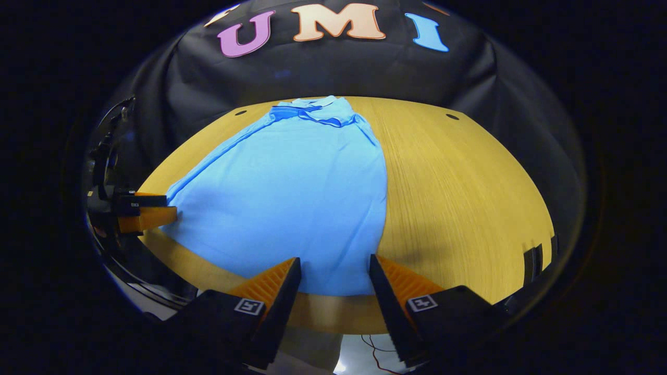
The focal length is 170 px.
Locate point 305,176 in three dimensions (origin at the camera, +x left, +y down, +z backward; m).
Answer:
(0.042, -0.024, -0.233)

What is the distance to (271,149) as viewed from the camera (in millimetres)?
293

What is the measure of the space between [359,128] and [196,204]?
1.170 ft

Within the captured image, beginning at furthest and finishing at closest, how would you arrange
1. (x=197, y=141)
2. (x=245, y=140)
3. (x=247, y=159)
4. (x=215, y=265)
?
1. (x=197, y=141)
2. (x=245, y=140)
3. (x=247, y=159)
4. (x=215, y=265)

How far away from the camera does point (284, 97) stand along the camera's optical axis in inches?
23.57

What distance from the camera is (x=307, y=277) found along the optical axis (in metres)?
0.14

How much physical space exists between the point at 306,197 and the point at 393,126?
283 mm

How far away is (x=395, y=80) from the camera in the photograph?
0.50m

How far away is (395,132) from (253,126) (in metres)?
0.36

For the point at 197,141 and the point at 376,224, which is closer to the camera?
the point at 376,224

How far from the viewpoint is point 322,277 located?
0.448 ft

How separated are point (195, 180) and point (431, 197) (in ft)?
1.34

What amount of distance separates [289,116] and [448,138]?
0.41 meters

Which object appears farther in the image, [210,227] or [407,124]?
[407,124]

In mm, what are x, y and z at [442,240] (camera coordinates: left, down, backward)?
(-120, 61, -149)

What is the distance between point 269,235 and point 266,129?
317 millimetres

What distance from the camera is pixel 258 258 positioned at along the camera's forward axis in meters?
0.15

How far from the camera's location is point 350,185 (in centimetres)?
21.6

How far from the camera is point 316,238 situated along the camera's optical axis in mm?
166

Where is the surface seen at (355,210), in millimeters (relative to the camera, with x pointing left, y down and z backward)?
(-23, 24, -187)

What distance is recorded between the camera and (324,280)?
134 millimetres

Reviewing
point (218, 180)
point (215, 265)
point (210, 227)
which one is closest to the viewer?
point (215, 265)

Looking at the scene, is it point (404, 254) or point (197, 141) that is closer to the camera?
point (404, 254)
